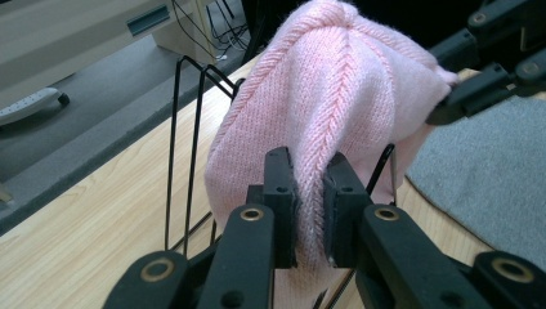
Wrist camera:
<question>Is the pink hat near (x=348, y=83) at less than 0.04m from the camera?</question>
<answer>no</answer>
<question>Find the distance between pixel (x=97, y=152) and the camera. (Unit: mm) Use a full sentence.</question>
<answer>From the viewpoint of this photo, pixel (x=97, y=152) is 1250mm away.</answer>
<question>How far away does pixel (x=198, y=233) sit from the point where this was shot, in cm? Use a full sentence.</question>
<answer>The z-distance from the camera to pixel (x=198, y=233) is 29.7cm.</answer>
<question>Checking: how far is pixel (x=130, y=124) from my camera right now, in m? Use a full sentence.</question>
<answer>Relative to the camera, pixel (x=130, y=124) sits at a depth of 1.358m.</answer>
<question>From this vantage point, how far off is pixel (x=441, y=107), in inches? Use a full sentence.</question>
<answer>In camera coordinates, pixel (x=441, y=107) has a depth of 6.0in.</answer>
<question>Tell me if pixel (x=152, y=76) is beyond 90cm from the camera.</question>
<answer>yes</answer>
